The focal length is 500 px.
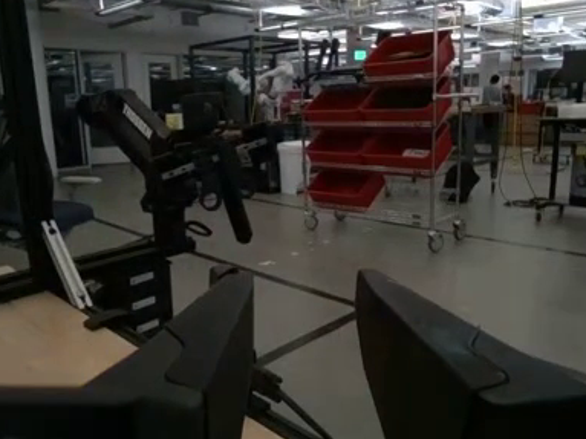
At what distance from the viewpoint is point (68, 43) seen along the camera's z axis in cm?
529.9

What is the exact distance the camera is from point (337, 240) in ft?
12.89

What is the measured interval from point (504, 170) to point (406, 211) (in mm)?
1621

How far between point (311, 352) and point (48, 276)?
5.617ft

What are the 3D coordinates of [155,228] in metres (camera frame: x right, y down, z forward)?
(-0.262, 0.017, 0.931)

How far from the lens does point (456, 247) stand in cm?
373.9

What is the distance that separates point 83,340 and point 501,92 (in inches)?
188.60

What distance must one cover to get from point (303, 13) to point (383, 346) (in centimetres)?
605.5

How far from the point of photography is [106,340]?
602mm

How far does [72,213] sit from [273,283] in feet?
4.66

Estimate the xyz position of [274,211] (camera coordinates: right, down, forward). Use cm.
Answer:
(-18.8, -7.7, 491.8)

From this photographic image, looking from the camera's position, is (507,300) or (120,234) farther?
(120,234)

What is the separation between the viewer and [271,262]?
3.46 metres

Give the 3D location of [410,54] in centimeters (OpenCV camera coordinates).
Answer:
(78.2, -110.3, 332.0)

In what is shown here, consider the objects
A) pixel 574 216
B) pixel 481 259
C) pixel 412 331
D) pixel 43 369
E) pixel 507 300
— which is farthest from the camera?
pixel 574 216

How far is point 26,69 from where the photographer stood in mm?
706

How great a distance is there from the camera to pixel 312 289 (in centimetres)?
296.8

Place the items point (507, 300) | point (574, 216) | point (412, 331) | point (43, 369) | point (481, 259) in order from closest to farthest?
1. point (412, 331)
2. point (43, 369)
3. point (507, 300)
4. point (481, 259)
5. point (574, 216)

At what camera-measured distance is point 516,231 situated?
3964 mm

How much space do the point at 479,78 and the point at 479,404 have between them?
538.2cm

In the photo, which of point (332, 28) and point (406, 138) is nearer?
point (406, 138)

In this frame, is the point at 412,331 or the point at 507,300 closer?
the point at 412,331

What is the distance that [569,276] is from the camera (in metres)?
3.11
